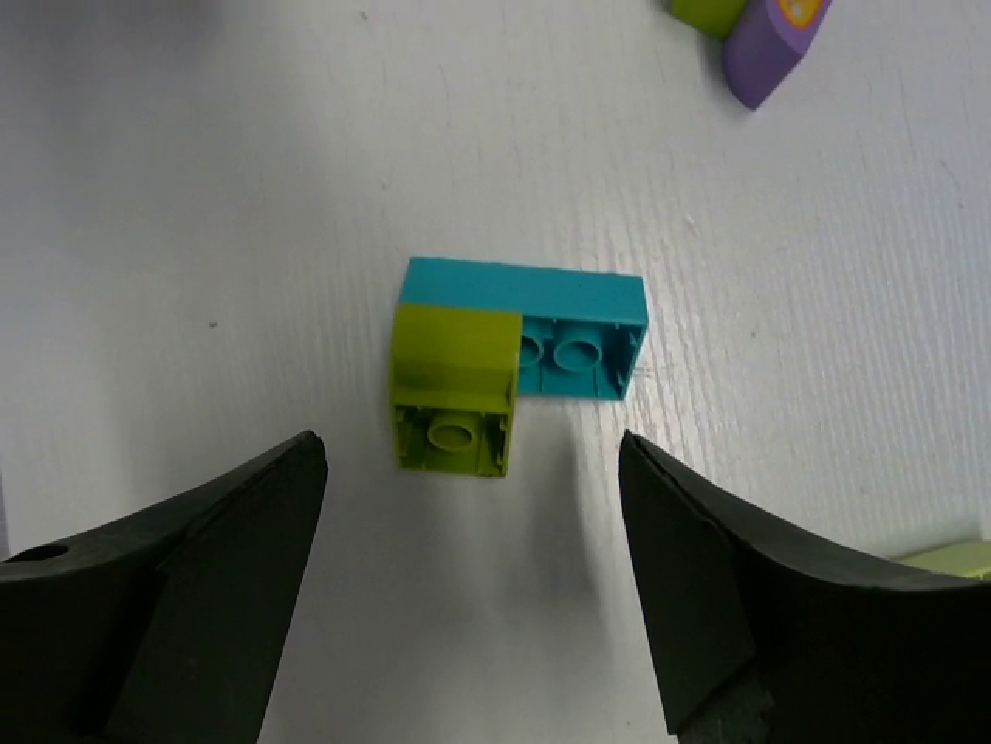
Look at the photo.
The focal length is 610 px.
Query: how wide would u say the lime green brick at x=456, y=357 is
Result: Around 3.1 centimeters.
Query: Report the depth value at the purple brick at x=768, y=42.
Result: Around 16.5 centimeters.
